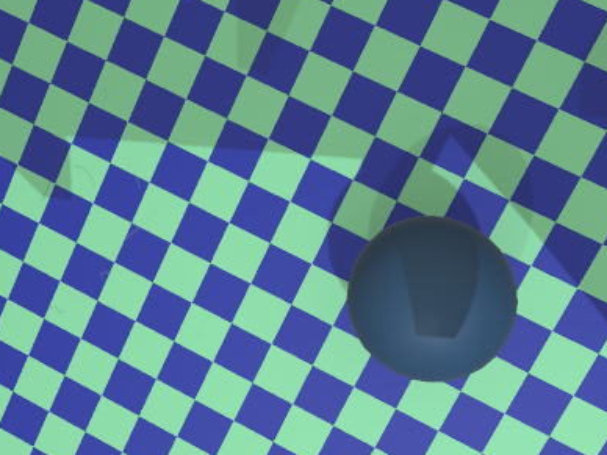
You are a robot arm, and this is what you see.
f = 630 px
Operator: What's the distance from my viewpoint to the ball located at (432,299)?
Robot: 14.5 centimeters
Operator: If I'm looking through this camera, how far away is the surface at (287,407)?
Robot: 19.5 centimeters
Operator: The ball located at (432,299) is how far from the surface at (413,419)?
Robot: 6.2 centimeters
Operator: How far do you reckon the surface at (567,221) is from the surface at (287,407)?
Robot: 9.9 centimeters
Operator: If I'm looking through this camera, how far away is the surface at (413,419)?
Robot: 19.1 centimeters
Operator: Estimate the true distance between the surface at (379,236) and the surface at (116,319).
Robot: 9.2 centimeters
